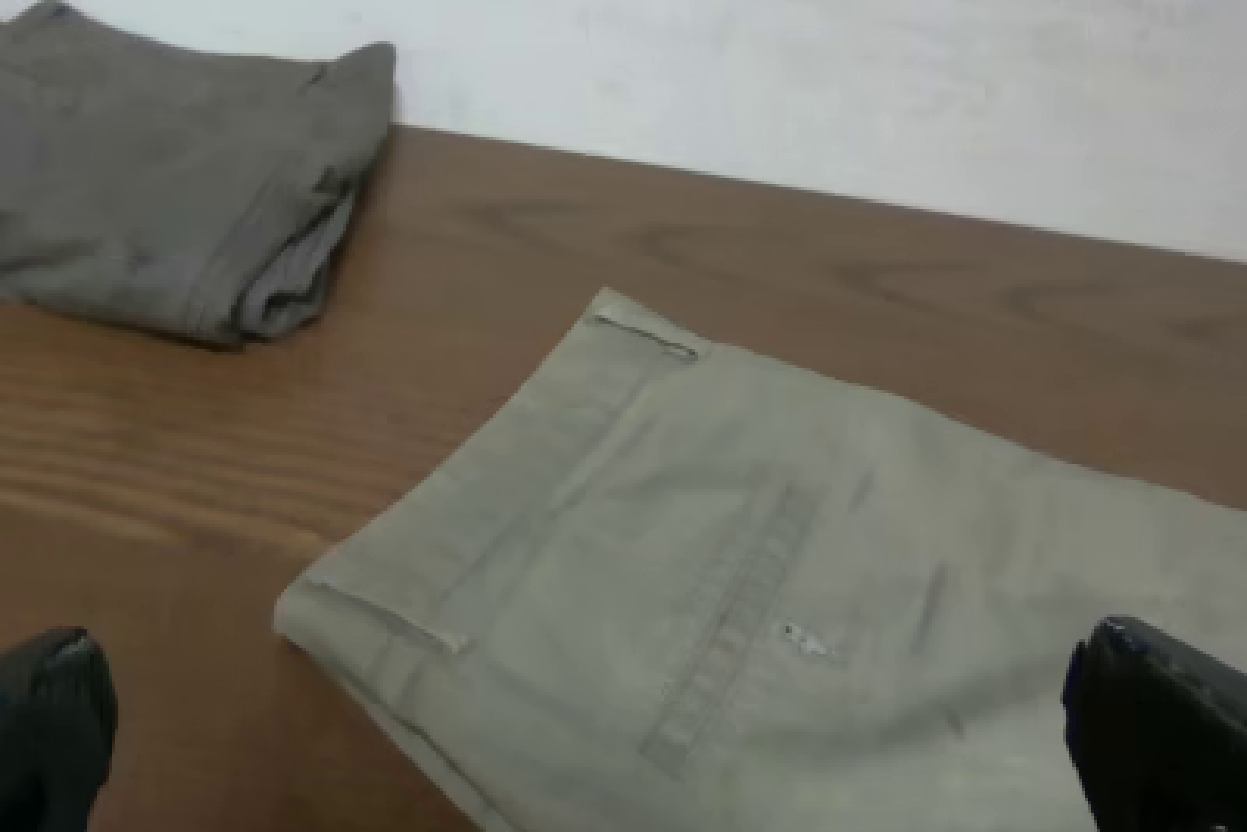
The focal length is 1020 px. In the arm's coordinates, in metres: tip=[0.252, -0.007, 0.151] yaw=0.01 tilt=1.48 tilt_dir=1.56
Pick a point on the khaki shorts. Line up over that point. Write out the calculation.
Khaki shorts: pixel (706, 618)
Going straight down, the gripper lands: below the picture
Offset right in the picture: about 0.067 m
Offset up in the picture: about 0.159 m
Picture right, in the arm's axes = (cos(yaw), sin(yaw)) = (cos(0.01), sin(0.01)) = (1.000, 0.010)
Picture up, in the arm's axes = (-sin(yaw), cos(yaw)) = (-0.010, 1.000)
Move = offset right * picture right + offset up * picture up = 0.067 * (1.000, 0.010) + 0.159 * (-0.010, 1.000) = (0.065, 0.160) m
Goal = tip + move = (0.252, -0.007) + (0.065, 0.160) = (0.317, 0.153) m
Length of the move = sqrt(0.065^2 + 0.160^2) = 0.173 m
Lined up to begin with (within 0.02 m)? 0.173 >= 0.02, so no
